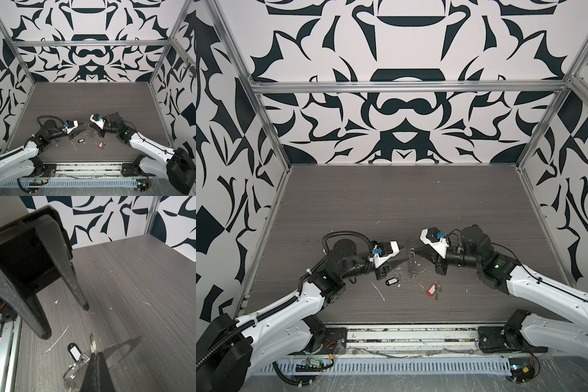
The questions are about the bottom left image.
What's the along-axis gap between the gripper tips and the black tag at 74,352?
~115 millimeters
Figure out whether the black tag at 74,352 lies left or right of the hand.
left
